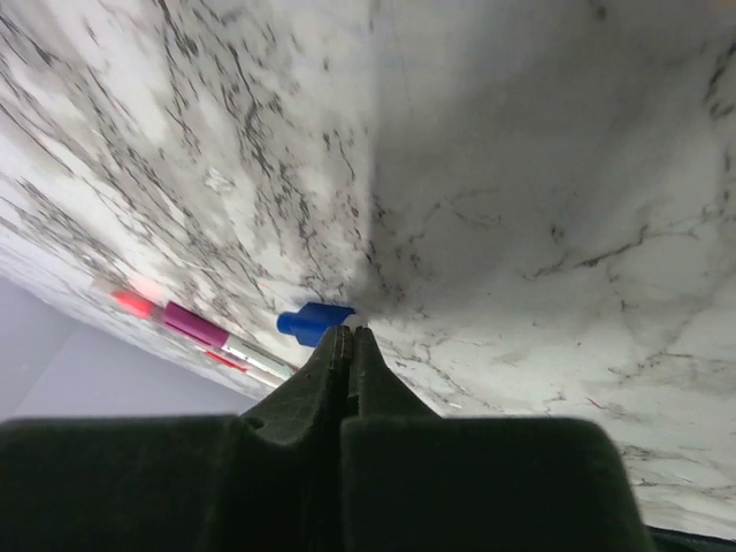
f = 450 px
Operator: Suppose a robot labels objects in order along a horizontal pass, and the small blue pen cap at [307, 324] gets a later label than the purple cap at [190, 324]. Did it start at the left or right? Format: JSON
Robot: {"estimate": "left"}
Operator: Would pushing the purple cap at [190, 324] away from the small blue pen cap at [307, 324] send it rightward in this image? Format: JSON
Robot: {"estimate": "no"}
Operator: Does `assert z(the purple cap at [190, 324]) <= z(the small blue pen cap at [307, 324])` pass, with z the distance along the camera's optical axis? Format: JSON
Robot: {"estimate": "no"}
